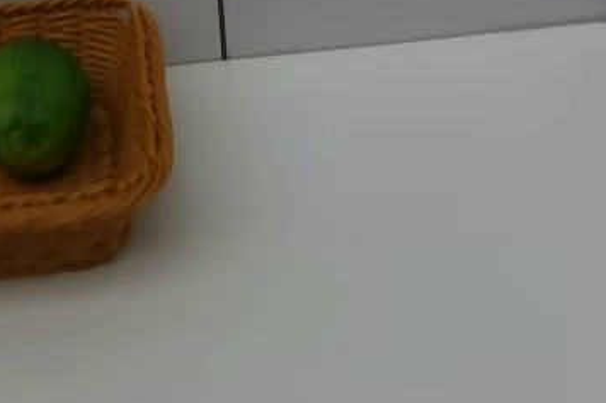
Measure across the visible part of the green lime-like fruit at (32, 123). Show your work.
Actual size ~ 6.7 cm
Edge pixels: (32, 38), (32, 177)
Size in pixels = 177 - 38 = 139 px
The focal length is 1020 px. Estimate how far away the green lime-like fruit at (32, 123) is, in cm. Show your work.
Distance = focal length * actual size / size in pixels = 1020 * 6.7 / 139 = 49.2 cm
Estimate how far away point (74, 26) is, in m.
0.552
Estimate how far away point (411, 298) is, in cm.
47.6
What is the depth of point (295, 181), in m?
0.541
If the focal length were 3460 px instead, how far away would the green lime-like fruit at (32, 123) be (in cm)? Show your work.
Distance = focal length * actual size / size in pixels = 3460 * 6.7 / 139 = 166.8 cm
